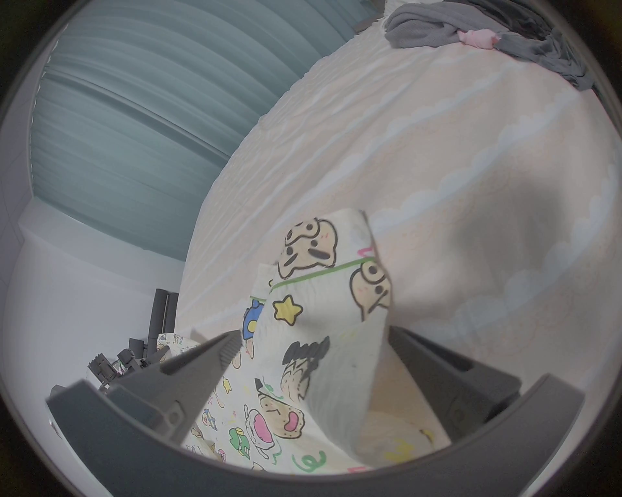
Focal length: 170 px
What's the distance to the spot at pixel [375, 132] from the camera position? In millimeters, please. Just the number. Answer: 141
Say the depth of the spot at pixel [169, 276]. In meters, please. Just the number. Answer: 1.74
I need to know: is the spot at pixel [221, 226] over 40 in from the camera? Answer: No.
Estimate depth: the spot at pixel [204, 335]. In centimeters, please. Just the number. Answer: 29
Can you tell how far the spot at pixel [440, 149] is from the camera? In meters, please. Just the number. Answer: 0.09
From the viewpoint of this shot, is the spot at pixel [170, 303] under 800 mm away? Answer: No.
